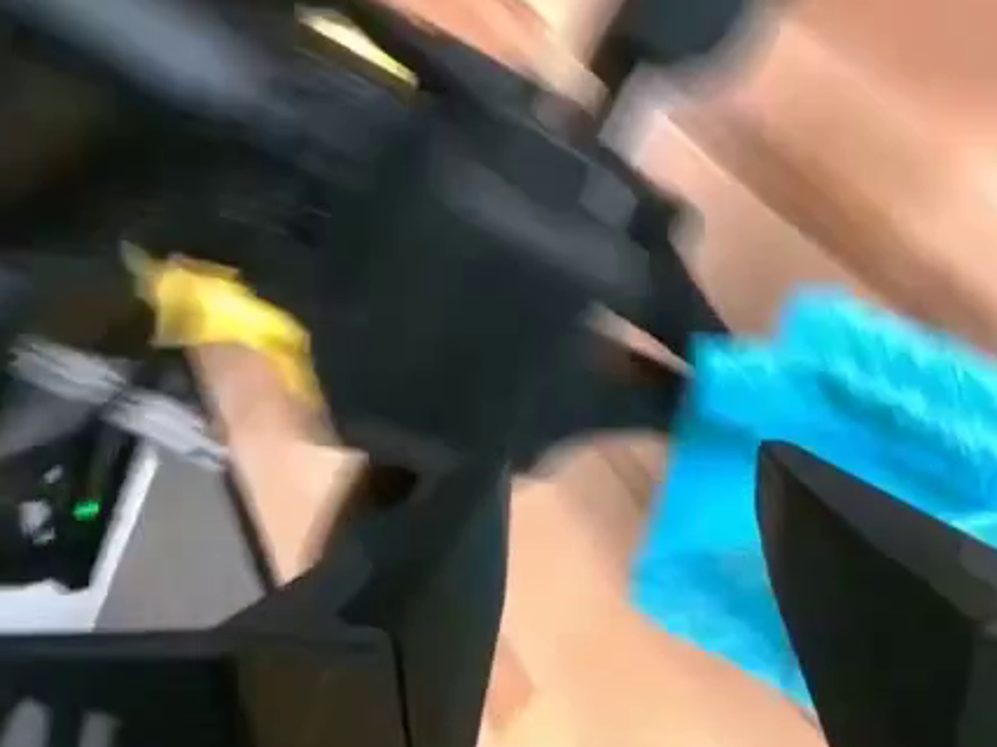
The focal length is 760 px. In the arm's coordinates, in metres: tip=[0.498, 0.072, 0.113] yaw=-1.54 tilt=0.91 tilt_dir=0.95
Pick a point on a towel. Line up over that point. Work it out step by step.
Towel: pixel (930, 484)
Going straight down, the gripper lands at: (914, 467)
Error right in the image ≈ 0.002 m
Error up in the image ≈ -0.004 m
Image right, in the arm's axes = (cos(yaw), sin(yaw)) = (cos(-1.54), sin(-1.54)) = (0.031, -1.000)
Image up, in the arm's axes = (-sin(yaw), cos(yaw)) = (1.000, 0.031)
Move = error right * image right + error up * image up = 0.002 * (0.031, -1.000) + (-0.004) * (1.000, 0.031) = (-0.004, -0.002) m
Goal = tip + move = (0.498, 0.072) + (-0.004, -0.002) = (0.494, 0.070) m
Length of the move = sqrt((-0.004)^2 + (-0.002)^2) = 0.004 m
Lined up before moving (within 0.02 m)? 0.004 < 0.02, so yes
